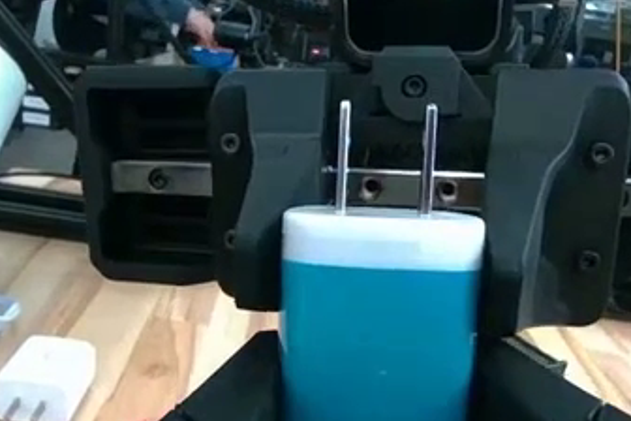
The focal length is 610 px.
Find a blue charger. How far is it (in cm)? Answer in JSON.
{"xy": [378, 264], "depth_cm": 8.7}
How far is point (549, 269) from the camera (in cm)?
13.8
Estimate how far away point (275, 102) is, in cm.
14.3
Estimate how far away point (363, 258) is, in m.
0.087
